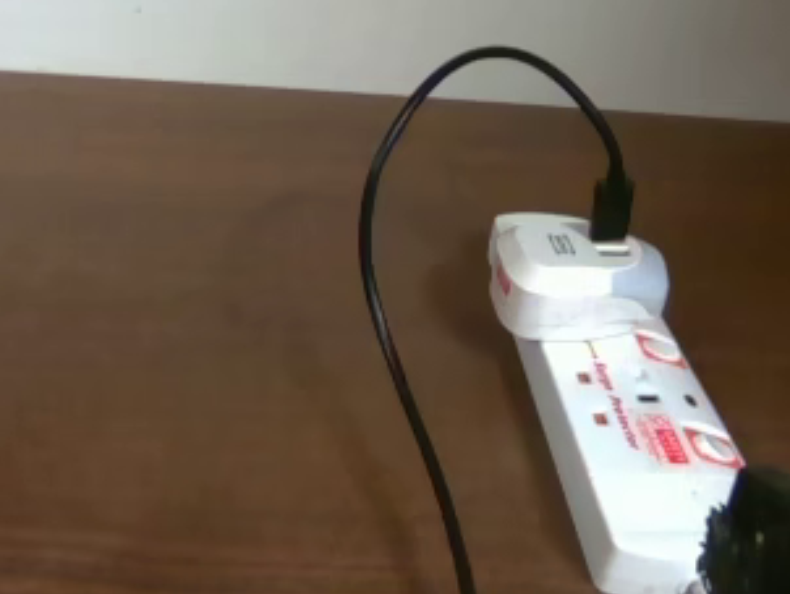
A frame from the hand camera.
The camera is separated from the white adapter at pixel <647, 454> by 300 mm.
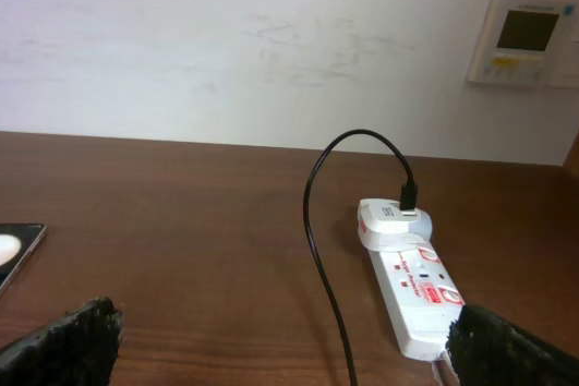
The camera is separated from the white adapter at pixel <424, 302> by 296 mm.
